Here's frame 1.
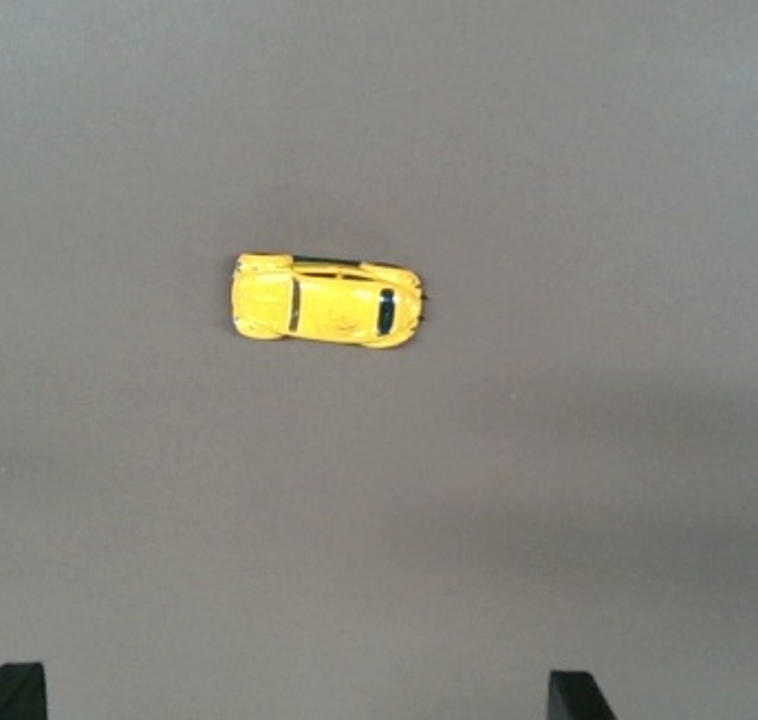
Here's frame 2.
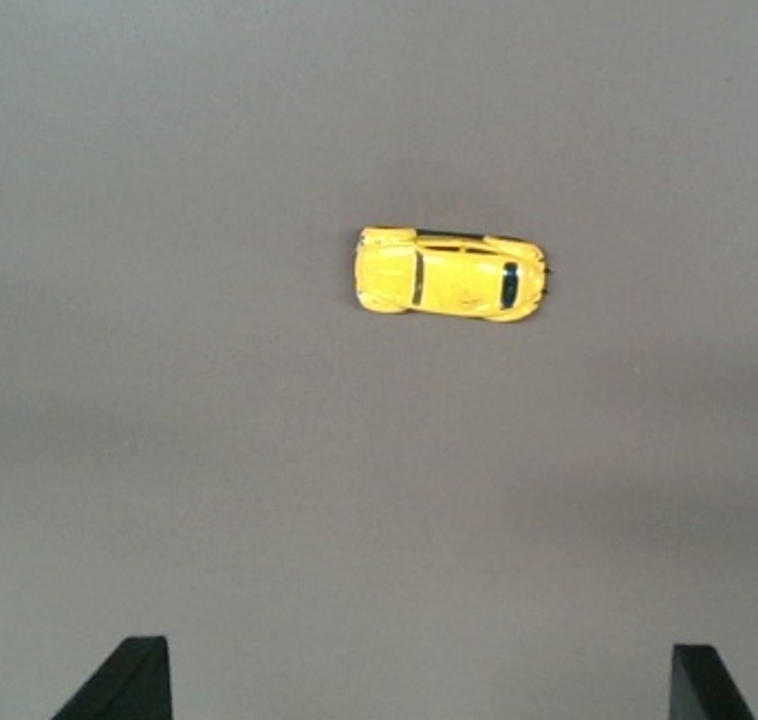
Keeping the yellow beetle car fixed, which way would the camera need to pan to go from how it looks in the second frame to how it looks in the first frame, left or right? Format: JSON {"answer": "right"}
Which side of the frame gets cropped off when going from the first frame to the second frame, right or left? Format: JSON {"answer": "right"}
